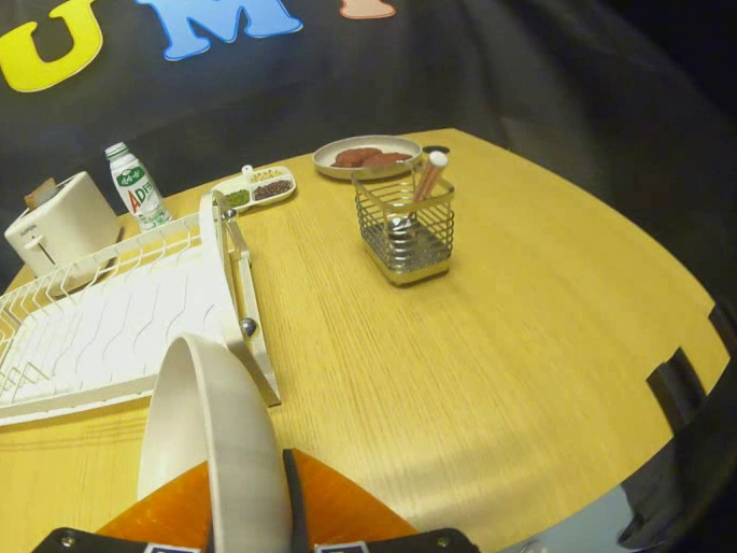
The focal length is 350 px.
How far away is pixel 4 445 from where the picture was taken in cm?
16.6

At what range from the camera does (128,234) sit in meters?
0.543

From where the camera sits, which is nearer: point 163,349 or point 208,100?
point 163,349

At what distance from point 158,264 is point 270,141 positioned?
528 millimetres

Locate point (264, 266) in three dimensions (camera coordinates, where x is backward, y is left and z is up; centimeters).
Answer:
(-38.2, 11.5, 1.4)

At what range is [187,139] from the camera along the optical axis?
701 mm

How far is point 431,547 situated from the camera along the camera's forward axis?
0.060 m

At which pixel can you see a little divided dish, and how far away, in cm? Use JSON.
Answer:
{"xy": [257, 187], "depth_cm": 57.3}

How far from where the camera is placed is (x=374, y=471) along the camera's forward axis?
0.569 feet

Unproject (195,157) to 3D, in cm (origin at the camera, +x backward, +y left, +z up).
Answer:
(-73.2, 38.9, 34.4)

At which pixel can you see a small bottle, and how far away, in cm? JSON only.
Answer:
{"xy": [136, 185], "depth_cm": 43.4}

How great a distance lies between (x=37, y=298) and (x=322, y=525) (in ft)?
1.932

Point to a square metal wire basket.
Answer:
(407,228)

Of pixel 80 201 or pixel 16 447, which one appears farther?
pixel 80 201

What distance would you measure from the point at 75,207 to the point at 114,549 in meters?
0.540

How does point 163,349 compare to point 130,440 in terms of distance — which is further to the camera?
point 163,349

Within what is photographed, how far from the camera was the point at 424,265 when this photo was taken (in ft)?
1.022

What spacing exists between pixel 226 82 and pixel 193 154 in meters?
0.227

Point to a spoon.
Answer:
(427, 179)

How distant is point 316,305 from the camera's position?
31.1 cm

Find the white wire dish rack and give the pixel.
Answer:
(82, 336)

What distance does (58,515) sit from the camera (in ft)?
0.397

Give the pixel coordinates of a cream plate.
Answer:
(212,431)
